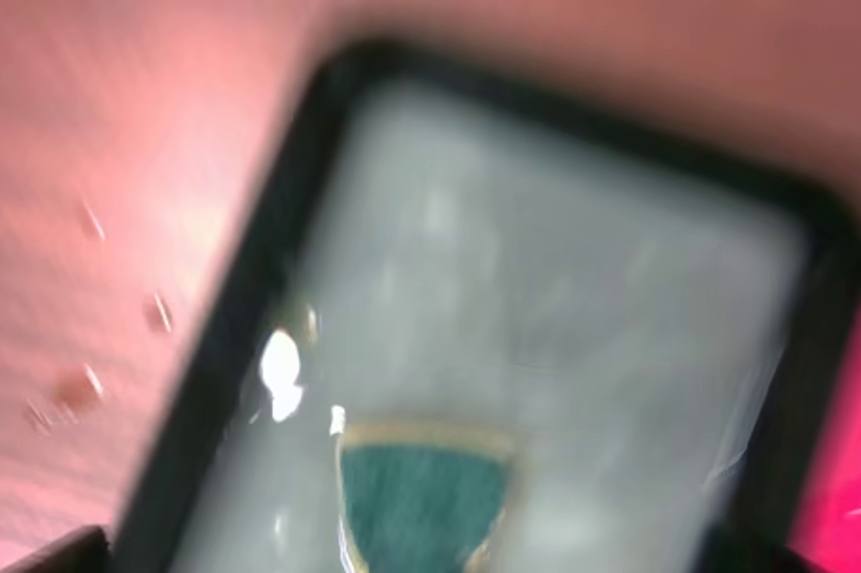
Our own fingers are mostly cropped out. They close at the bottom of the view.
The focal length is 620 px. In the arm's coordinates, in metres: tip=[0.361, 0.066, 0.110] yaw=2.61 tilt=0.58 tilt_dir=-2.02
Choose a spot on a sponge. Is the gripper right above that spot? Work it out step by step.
Sponge: pixel (419, 539)
Going straight down, the gripper lands at: (430, 480)
Offset right in the image: about -0.004 m
Offset up in the image: about -0.020 m
Image right, in the arm's axes = (cos(yaw), sin(yaw)) = (cos(2.61), sin(2.61)) = (-0.862, 0.507)
Image up, in the arm's axes = (-sin(yaw), cos(yaw)) = (-0.507, -0.862)
Move = offset right * image right + offset up * image up = -0.004 * (-0.862, 0.507) + (-0.020) * (-0.507, -0.862) = (0.014, 0.015) m
Goal = tip + move = (0.361, 0.066) + (0.014, 0.015) = (0.375, 0.081) m
Distance to move = sqrt(0.014^2 + 0.015^2) = 0.021 m
Lined up (within 0.02 m)? 0.021 >= 0.02, so no
